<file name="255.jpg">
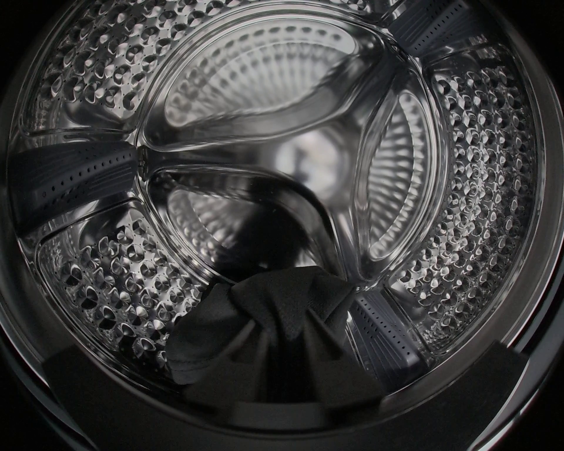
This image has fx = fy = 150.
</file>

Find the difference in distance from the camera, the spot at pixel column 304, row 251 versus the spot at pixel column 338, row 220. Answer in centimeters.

3.8 cm.

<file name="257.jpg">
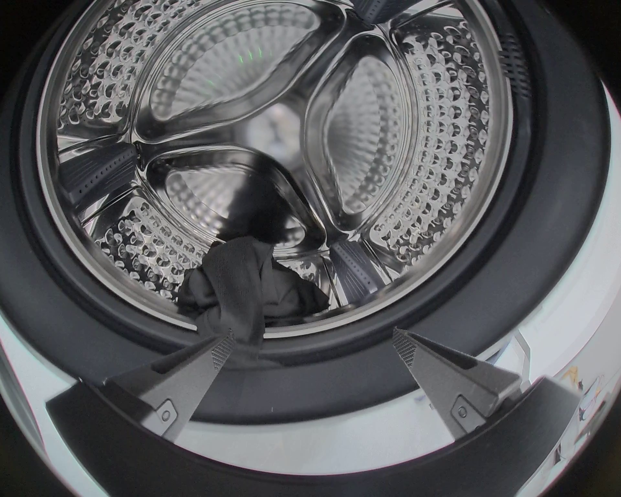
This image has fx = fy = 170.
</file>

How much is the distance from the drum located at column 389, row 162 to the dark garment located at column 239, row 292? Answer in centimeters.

34.6 cm.

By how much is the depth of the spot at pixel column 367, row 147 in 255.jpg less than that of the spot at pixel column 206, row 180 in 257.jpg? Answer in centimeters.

9.0 cm.

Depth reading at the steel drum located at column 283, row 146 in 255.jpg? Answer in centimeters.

15.7 cm.

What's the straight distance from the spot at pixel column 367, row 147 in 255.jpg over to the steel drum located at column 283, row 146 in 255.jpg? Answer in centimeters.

10.4 cm.

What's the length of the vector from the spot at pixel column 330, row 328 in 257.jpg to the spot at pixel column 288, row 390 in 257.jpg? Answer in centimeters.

6.4 cm.

